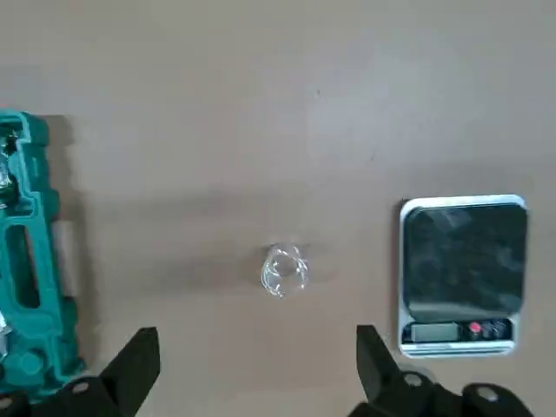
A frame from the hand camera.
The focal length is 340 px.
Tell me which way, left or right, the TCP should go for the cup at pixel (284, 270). right
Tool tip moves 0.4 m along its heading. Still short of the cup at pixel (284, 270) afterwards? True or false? false
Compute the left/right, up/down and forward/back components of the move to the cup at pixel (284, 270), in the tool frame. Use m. right by 0.014, then down by 0.051, then forward by 0.260
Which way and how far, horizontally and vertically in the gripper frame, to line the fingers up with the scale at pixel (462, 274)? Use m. right by 0.223, then down by 0.048
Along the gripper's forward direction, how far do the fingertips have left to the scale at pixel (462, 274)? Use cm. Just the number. 23.3
